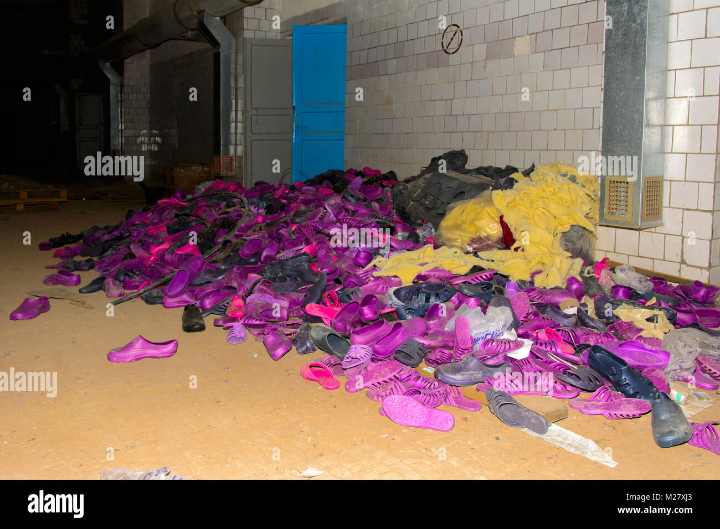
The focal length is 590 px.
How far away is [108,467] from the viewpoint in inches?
81.3

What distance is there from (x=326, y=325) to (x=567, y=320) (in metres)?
1.41

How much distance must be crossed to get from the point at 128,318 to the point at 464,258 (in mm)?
2317

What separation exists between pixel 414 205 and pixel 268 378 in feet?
8.90

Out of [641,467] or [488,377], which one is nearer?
[641,467]

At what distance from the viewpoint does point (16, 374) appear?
2.92 m

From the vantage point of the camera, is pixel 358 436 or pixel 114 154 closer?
pixel 358 436

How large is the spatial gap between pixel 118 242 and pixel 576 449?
5.07m

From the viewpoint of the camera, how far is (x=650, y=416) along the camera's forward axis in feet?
8.40

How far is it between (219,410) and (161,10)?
9581mm

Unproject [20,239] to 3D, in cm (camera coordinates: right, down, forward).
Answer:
(-416, -31, 720)

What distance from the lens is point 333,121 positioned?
28.6 feet

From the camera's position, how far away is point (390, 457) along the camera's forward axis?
2.15 meters

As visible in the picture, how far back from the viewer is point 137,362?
10.3ft

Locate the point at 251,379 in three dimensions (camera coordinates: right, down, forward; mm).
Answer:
(-534, 570, 2904)

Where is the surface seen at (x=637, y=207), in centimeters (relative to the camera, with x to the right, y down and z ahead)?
(215, -44, 456)

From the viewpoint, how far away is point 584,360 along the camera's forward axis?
9.61 ft

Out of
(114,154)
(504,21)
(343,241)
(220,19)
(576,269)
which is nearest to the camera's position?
(576,269)

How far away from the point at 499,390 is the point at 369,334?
0.78 m

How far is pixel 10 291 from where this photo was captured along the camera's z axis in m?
4.66

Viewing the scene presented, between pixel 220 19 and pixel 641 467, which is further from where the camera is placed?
pixel 220 19

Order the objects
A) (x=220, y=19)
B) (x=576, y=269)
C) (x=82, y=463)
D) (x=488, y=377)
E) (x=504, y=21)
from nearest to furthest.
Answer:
1. (x=82, y=463)
2. (x=488, y=377)
3. (x=576, y=269)
4. (x=504, y=21)
5. (x=220, y=19)

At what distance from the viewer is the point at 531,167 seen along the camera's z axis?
17.7 ft
